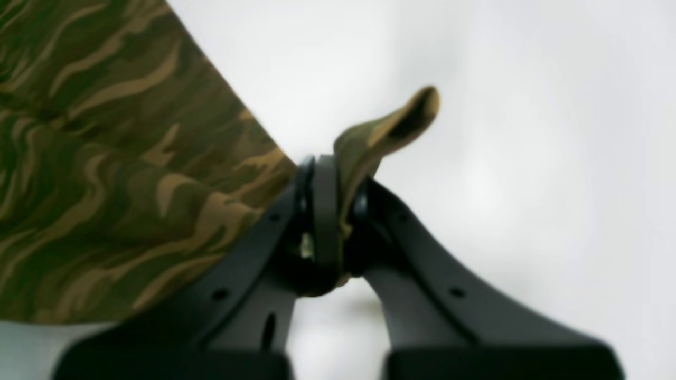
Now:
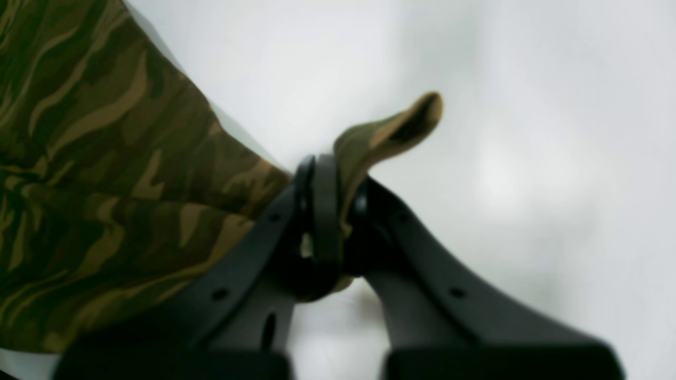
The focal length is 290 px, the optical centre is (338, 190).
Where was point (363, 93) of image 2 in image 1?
[323, 131]
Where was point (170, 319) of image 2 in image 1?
on the gripper
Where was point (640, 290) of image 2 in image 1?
[561, 307]
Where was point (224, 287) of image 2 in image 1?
on the gripper
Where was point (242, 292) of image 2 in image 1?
on the gripper
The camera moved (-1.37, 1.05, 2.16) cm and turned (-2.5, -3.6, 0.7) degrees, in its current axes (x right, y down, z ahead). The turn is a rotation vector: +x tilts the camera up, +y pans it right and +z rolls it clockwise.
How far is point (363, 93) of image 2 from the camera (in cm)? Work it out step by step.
In image 1: (323, 131)
Lens distortion: small
Without the rotation = (323, 131) rotated by (2.5, 3.6, -0.7) degrees = (340, 118)
Shift in y = 118 - 93 = 25 px
Pixels from centre = 118 - 190 = -72 px
Depth = (focal length * move down - pixels from centre * move ahead) / shift = (290 * 1.05 - (-72) * 2.16) / 25 = (304.5 - (-155.52)) / 25 = 460.02 / 25 = 18.4 cm
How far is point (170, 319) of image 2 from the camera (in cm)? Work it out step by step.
In image 1: it moves with the camera, so can't triangulate
Estimated depth ~ 5.2 cm
